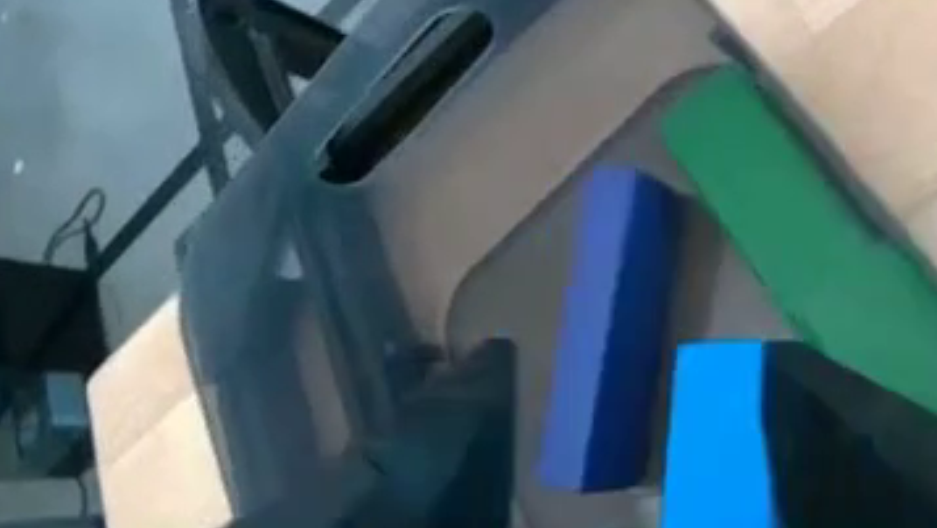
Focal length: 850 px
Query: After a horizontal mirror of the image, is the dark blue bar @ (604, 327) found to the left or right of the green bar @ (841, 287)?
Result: right
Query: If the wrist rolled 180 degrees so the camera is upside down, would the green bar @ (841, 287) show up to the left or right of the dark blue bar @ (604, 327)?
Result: left
